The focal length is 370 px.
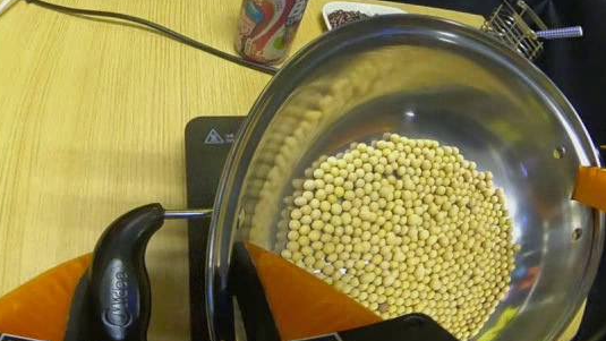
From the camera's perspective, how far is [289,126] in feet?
0.543

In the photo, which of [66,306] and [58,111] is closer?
[66,306]

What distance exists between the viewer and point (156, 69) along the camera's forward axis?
30.8 cm

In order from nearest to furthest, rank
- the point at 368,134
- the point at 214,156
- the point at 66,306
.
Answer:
1. the point at 66,306
2. the point at 368,134
3. the point at 214,156

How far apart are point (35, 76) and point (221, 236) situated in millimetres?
292

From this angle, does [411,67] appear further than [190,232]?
No

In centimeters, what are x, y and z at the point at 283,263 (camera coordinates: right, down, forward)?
(-0.5, 3.8, 13.0)

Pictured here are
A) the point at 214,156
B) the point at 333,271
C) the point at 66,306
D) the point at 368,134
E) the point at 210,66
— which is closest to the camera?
the point at 66,306

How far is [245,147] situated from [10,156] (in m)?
0.232

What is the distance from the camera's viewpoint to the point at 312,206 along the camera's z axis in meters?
0.201

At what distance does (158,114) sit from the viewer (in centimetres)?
28.7

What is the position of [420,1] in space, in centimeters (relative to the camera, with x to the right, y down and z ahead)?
(27.0, -36.2, 65.0)

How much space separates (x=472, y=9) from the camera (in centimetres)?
70.3

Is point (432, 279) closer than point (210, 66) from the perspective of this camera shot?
Yes

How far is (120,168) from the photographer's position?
0.256m

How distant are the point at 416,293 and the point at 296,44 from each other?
0.289 m

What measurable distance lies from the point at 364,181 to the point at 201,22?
10.84 inches

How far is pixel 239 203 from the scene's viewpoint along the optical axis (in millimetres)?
127

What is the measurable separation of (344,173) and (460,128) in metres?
0.094

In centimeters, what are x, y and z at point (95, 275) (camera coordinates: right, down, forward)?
(-6.5, 4.4, 10.3)

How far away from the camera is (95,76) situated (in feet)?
0.934

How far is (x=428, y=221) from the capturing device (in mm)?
217

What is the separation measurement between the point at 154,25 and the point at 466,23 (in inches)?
17.73
